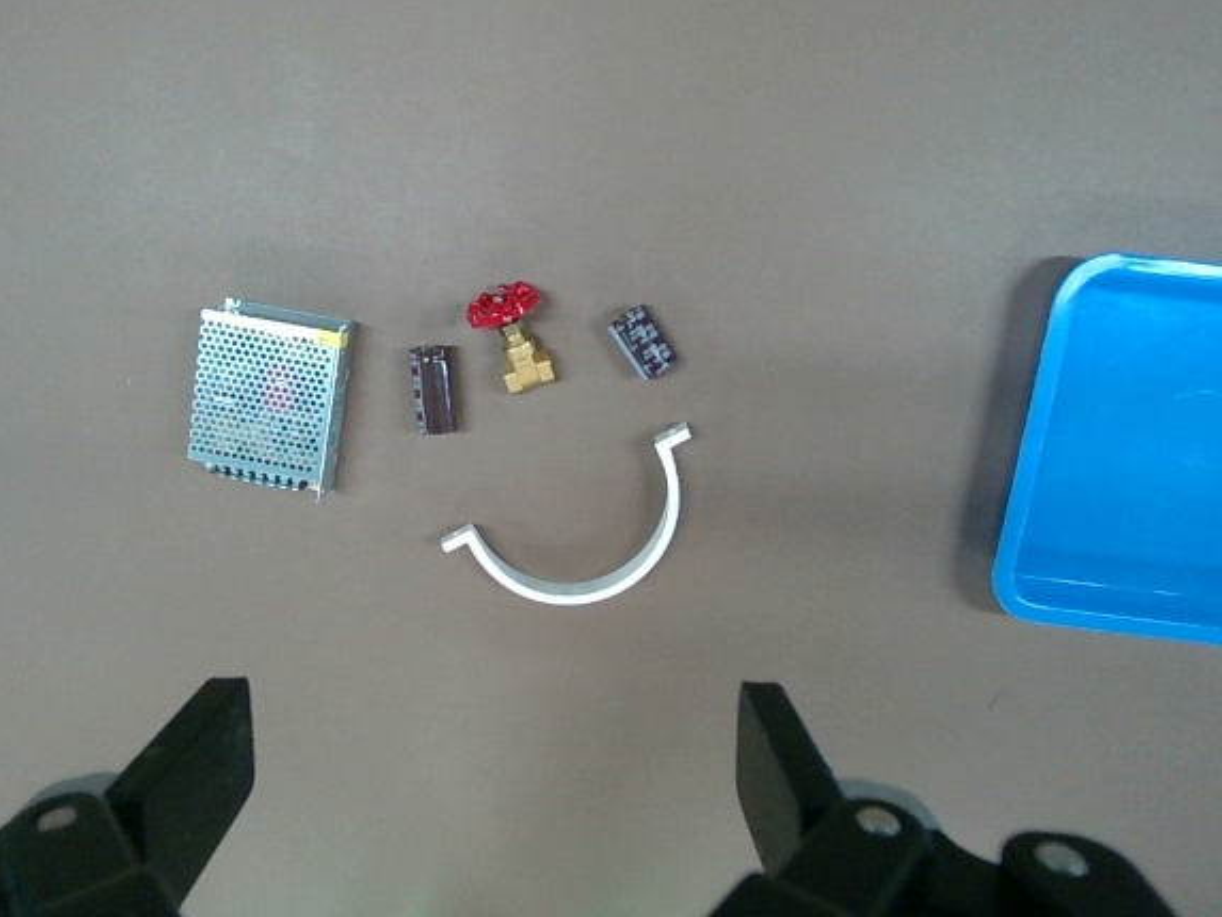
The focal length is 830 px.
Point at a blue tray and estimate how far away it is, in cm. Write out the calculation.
Position in the image: (1110, 542)
Opposite edges: (1107, 256), (1107, 630)
Apparent size = 630 - 256 = 374 px
Real size ≈ 26.5 cm
Distance = focal length * real size / apparent size = 830 * 26.5 / 374 = 58.8 cm
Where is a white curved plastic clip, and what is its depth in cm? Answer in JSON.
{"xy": [604, 587], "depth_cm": 61.7}
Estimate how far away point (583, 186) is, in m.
0.582
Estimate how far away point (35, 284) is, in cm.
61.2
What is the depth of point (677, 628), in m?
0.638
